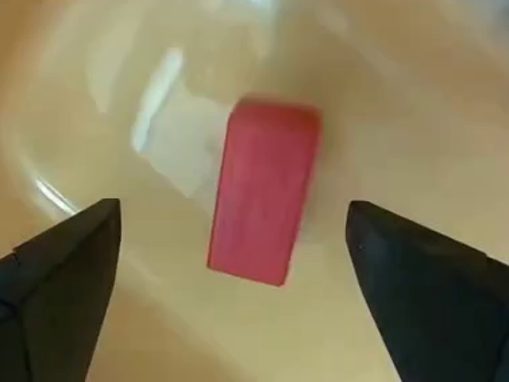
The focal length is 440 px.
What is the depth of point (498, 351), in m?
0.060
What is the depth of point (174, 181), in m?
0.198
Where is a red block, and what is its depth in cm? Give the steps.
Position in the image: (261, 189)
Edges: (217, 184), (307, 198)
Apparent span = √((307 - 217)² + (198 - 184)²) = 91 px
Real span ≈ 3.1 cm
Distance = focal length × real span / apparent span = 440 × 3.1 / 91 = 15.0 cm
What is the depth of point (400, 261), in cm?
8.2
